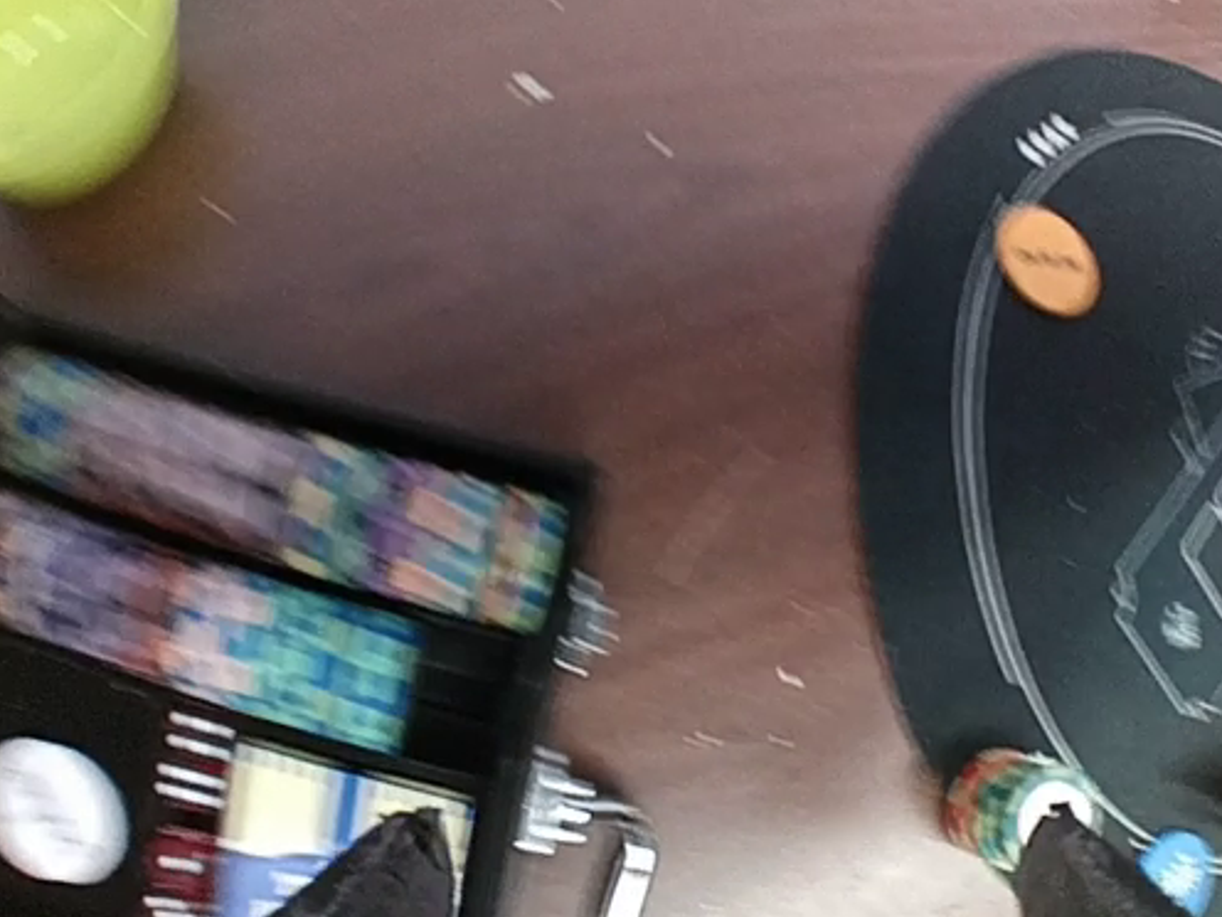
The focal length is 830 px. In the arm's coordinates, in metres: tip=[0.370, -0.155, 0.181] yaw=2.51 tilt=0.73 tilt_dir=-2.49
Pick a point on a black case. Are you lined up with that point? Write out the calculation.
Black case: at (481, 711)
Spot straight below the gripper: (612, 735)
Gap right in the image ≈ -0.041 m
Gap up in the image ≈ 0.008 m
Image right, in the arm's axes = (cos(yaw), sin(yaw)) = (cos(2.51), sin(2.51)) = (-0.807, 0.590)
Image up, in the arm's axes = (-sin(yaw), cos(yaw)) = (-0.590, -0.807)
Move = gap right * image right + gap up * image up = -0.041 * (-0.807, 0.590) + 0.008 * (-0.590, -0.807) = (0.028, -0.031) m
New position = tip + move = (0.370, -0.155) + (0.028, -0.031) = (0.398, -0.186) m
Distance to move = sqrt(0.028^2 + (-0.031)^2) = 0.042 m
Lined up (within 0.02 m)? 0.042 >= 0.02, so no
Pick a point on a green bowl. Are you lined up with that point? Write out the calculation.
Green bowl: at (48, 57)
Spot straight below the gripper: (612, 735)
Gap right in the image ≈ -0.246 m
Gap up in the image ≈ 0.233 m
Image right, in the arm's axes = (cos(yaw), sin(yaw)) = (cos(2.51), sin(2.51)) = (-0.807, 0.590)
Image up, in the arm's axes = (-sin(yaw), cos(yaw)) = (-0.590, -0.807)
Move = gap right * image right + gap up * image up = -0.246 * (-0.807, 0.590) + 0.233 * (-0.590, -0.807) = (0.061, -0.333) m
New position = tip + move = (0.370, -0.155) + (0.061, -0.333) = (0.431, -0.488) m
Distance to move = sqrt(0.061^2 + (-0.333)^2) = 0.339 m
Lined up (within 0.02 m)? 0.339 >= 0.02, so no
